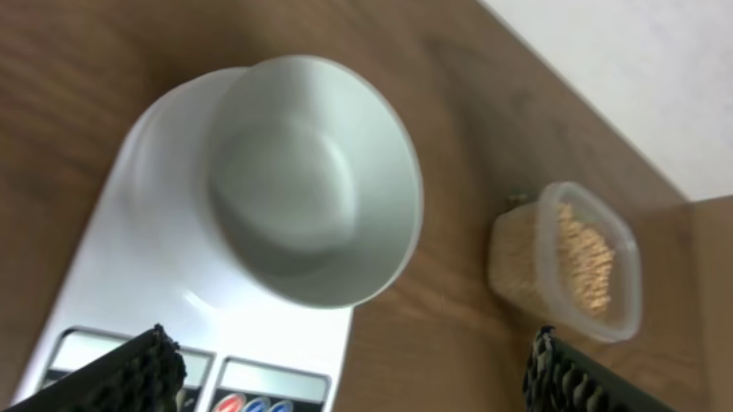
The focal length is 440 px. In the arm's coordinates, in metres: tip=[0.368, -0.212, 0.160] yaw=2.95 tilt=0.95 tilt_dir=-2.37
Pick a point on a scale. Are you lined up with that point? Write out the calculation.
Scale: pixel (156, 273)
Where the gripper would land if lowered straight down: (148, 339)
Error right in the picture ≈ -0.007 m
Error up in the picture ≈ 0.031 m
Picture right, in the arm's axes = (cos(yaw), sin(yaw)) = (cos(2.95), sin(2.95)) = (-0.982, 0.190)
Picture up, in the arm's axes = (-sin(yaw), cos(yaw)) = (-0.190, -0.982)
Move = error right · picture right + error up · picture up = -0.007 · (-0.982, 0.190) + 0.031 · (-0.190, -0.982) = (0.001, -0.032) m
New position = tip + move = (0.368, -0.212) + (0.001, -0.032) = (0.369, -0.244) m
Length of the move = √(0.001² + (-0.032)²) = 0.032 m
Lined up (within 0.02 m)? 0.032 ≥ 0.02, so no
